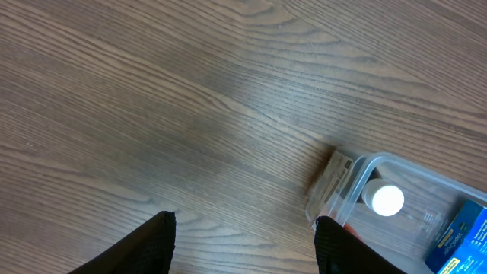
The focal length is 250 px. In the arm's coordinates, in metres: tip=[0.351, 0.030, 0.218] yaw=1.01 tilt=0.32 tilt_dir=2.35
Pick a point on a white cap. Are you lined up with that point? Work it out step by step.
White cap: pixel (383, 196)
Spot straight below the gripper: (230, 138)
Error right in the image ≈ 0.134 m
Error up in the image ≈ -0.034 m
Image right, in the arm's axes = (cos(yaw), sin(yaw)) = (cos(1.01), sin(1.01)) = (0.532, 0.847)
Image up, in the arm's axes = (-sin(yaw), cos(yaw)) = (-0.847, 0.532)
Move = error right × image right + error up × image up = 0.134 × (0.532, 0.847) + (-0.034) × (-0.847, 0.532) = (0.100, 0.095) m
Target = tip + move = (0.351, 0.030) + (0.100, 0.095) = (0.451, 0.125) m
Distance to move = √(0.100² + 0.095²) = 0.138 m
Lined up (within 0.02 m)? 0.138 ≥ 0.02, so no
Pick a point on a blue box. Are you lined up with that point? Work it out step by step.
Blue box: pixel (457, 256)
Spot straight below the gripper: (230, 138)
Error right in the image ≈ 0.301 m
Error up in the image ≈ -0.150 m
Image right, in the arm's axes = (cos(yaw), sin(yaw)) = (cos(1.01), sin(1.01)) = (0.532, 0.847)
Image up, in the arm's axes = (-sin(yaw), cos(yaw)) = (-0.847, 0.532)
Move = error right × image right + error up × image up = 0.301 × (0.532, 0.847) + (-0.150) × (-0.847, 0.532) = (0.287, 0.175) m
Target = tip + move = (0.351, 0.030) + (0.287, 0.175) = (0.638, 0.205) m
Distance to move = √(0.287² + 0.175²) = 0.336 m
Lined up (within 0.02 m)? 0.336 ≥ 0.02, so no
